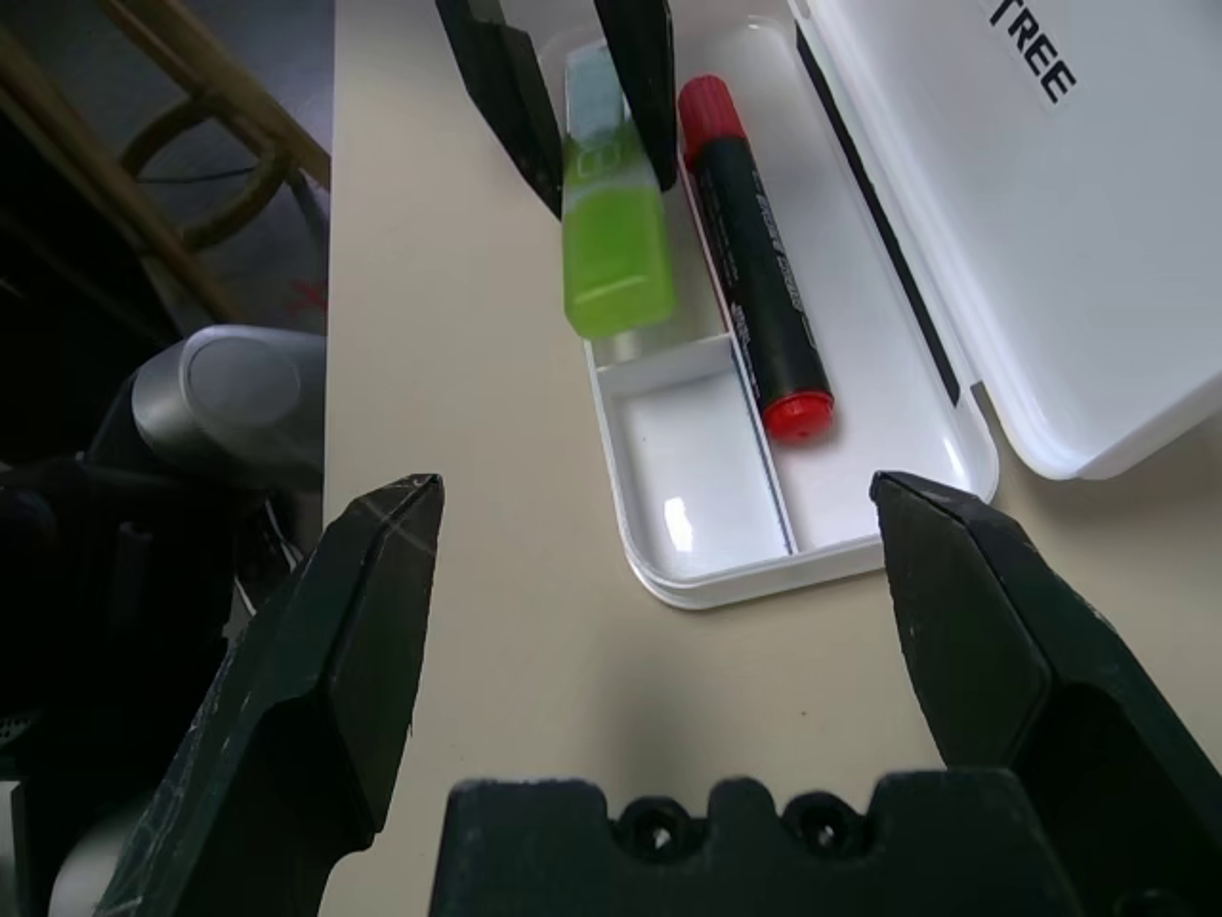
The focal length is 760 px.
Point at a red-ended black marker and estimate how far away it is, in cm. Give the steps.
Pixel: (791, 390)
Endpoints: (716, 270), (784, 248)
Apparent size = sqrt((784 - 716)**2 + (270 - 248)**2) = 71 px
True size ~ 1.8 cm
Depth = focal length * true size / apparent size = 760 * 1.8 / 71 = 19.3 cm
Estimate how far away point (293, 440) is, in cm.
40.5
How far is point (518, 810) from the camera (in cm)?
6.2
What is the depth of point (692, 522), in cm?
18.5
